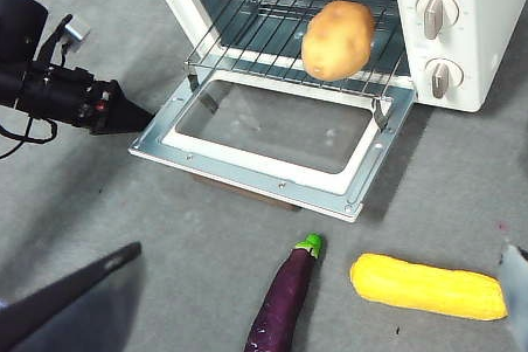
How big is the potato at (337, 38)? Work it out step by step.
Actual size ≈ 7.9 cm
Opposite edges: (330, 81), (344, 1)
Size in pixels = sqrt((344 - 330)^2 + (81 - 1)^2) = 81 px
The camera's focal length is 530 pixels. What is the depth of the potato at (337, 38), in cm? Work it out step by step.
Depth = focal length * actual size / size in pixels = 530 * 7.9 / 81 = 51.7 cm
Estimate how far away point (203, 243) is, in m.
0.542
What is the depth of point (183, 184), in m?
0.600
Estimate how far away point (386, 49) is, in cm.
56.6
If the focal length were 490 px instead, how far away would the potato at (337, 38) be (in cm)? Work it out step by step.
Depth = focal length * actual size / size in pixels = 490 * 7.9 / 81 = 47.8 cm
